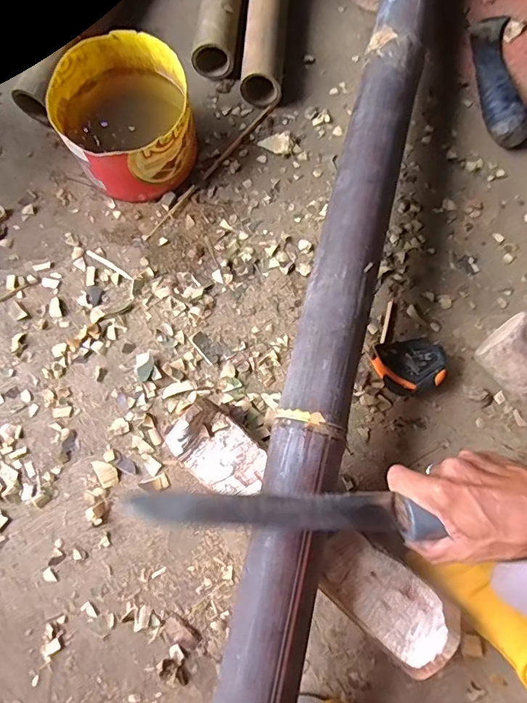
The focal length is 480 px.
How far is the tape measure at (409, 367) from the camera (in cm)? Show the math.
Opposite edges: (371, 363), (447, 363)
Real size ≈ 8.2 cm
Size in pixels = 447 - 371 = 76 px
Depth = focal length × real size / size in pixels = 480 × 8.2 / 76 = 51.8 cm
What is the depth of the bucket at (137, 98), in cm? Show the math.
Opposite edges: (122, 30), (122, 201)
Real size ≈ 19.7 cm
Size in pixels = 201 - 30 = 171 px
Depth = focal length × real size / size in pixels = 480 × 19.7 / 171 = 55.3 cm
